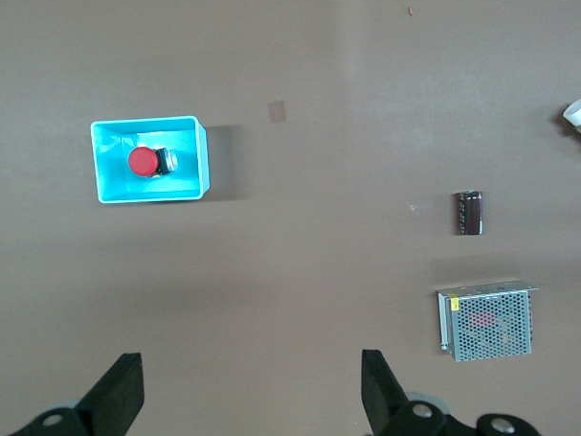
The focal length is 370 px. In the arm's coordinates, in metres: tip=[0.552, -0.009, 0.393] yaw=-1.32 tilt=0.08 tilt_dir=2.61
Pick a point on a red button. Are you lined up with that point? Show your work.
Red button: pixel (144, 158)
Going straight down, the gripper lands at: (286, 221)
Gap right in the image ≈ -0.181 m
Gap up in the image ≈ 0.096 m
Image right, in the arm's axes = (cos(yaw), sin(yaw)) = (cos(-1.32), sin(-1.32)) = (0.248, -0.969)
Image up, in the arm's axes = (-sin(yaw), cos(yaw)) = (0.969, 0.248)
Move = gap right · image right + gap up · image up = -0.181 · (0.248, -0.969) + 0.096 · (0.969, 0.248) = (0.048, 0.199) m
New position = tip + move = (0.552, -0.009) + (0.048, 0.199) = (0.600, 0.190) m
Distance to move = √(0.048² + 0.199²) = 0.205 m
Lined up (within 0.02 m)? 0.205 ≥ 0.02, so no
